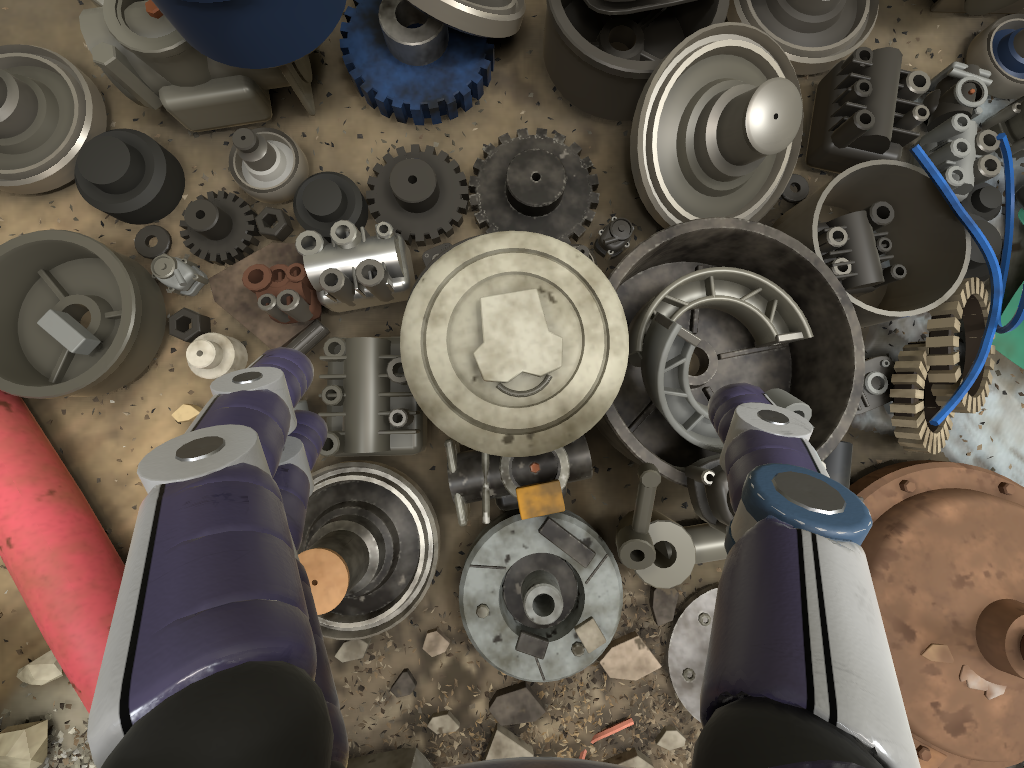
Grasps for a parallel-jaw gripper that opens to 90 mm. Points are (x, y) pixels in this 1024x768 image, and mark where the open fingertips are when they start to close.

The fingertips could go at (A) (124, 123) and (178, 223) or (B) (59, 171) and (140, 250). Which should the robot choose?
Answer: A

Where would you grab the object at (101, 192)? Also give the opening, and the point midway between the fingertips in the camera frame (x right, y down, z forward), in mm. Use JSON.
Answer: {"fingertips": [[74, 198], [195, 158]], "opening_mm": 83, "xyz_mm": [-256, -140, 254]}

